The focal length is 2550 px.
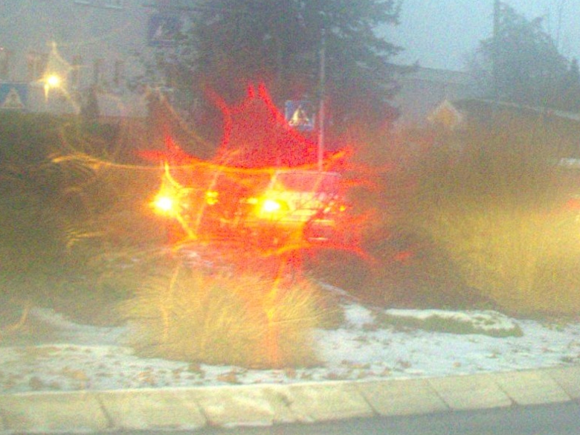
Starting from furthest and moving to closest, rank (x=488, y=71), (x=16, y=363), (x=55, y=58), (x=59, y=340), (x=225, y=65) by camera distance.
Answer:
1. (x=55, y=58)
2. (x=488, y=71)
3. (x=225, y=65)
4. (x=59, y=340)
5. (x=16, y=363)

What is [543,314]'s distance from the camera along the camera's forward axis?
17946mm

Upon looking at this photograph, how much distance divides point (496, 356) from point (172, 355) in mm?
2077

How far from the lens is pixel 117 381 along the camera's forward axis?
41.0 ft

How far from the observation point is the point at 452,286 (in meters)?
16.2

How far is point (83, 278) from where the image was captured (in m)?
13.8

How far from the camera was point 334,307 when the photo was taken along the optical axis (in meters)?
13.6

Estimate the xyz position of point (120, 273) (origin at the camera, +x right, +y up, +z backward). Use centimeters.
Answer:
(-99, -32, -1492)

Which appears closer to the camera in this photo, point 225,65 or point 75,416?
point 75,416

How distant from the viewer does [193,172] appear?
23.9 metres

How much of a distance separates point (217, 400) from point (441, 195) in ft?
20.7

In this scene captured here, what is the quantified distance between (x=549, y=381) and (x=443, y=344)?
3.47 feet

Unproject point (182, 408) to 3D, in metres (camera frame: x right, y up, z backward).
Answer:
(-0.51, -0.91, -12.20)

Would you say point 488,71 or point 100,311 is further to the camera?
point 488,71

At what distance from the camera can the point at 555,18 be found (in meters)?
51.7

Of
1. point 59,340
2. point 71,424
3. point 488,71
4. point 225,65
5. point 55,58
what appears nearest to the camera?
point 71,424

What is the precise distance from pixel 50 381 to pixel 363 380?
5.53ft

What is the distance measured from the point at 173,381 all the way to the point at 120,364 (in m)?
0.43

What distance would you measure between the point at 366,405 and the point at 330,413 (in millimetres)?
213

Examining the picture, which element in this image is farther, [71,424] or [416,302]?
[416,302]

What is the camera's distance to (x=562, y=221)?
711 inches

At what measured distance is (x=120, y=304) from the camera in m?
14.5

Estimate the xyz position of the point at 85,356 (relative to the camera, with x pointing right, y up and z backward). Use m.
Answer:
(-1.04, -0.70, -13.04)
